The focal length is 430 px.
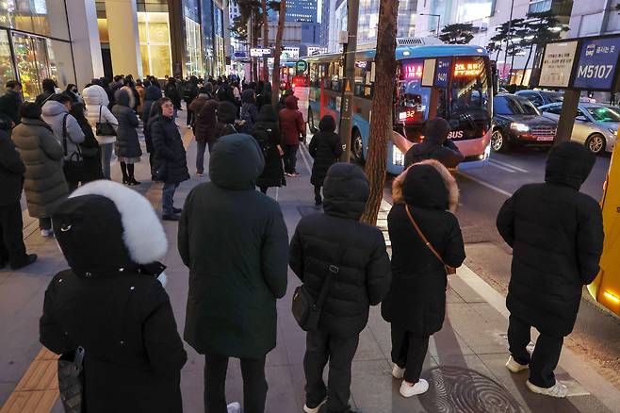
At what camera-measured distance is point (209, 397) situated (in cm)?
270

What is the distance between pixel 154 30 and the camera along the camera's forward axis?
32.9 m

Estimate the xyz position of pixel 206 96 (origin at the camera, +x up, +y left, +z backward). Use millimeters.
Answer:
(2783, 2616, -10922)

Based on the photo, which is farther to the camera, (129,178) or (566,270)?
(129,178)

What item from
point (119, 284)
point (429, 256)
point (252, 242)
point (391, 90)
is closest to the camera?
point (119, 284)

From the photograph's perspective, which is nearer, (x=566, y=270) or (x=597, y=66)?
(x=566, y=270)

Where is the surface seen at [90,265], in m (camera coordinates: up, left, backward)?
(-0.23, 0.85, -1.68)

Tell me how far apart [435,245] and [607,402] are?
199 centimetres

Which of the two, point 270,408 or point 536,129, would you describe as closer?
point 270,408

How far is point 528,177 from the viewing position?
11.1 m

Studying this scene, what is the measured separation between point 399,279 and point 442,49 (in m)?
8.74

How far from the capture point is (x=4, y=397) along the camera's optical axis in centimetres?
312

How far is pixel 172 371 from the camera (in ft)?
6.26

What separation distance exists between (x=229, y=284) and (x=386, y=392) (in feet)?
5.65

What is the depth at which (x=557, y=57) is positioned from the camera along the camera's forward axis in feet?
14.1

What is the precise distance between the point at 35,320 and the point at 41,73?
15.1 meters

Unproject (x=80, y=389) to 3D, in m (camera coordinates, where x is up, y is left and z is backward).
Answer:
(-0.79, 1.00, -1.87)

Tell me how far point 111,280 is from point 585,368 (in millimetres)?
3995

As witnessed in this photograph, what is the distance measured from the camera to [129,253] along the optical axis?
1719mm

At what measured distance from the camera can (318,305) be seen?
2.64 metres

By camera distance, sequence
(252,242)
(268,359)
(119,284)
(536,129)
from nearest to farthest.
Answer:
(119,284)
(252,242)
(268,359)
(536,129)

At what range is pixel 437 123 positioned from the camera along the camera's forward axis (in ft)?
16.6

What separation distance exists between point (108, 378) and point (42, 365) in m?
2.14
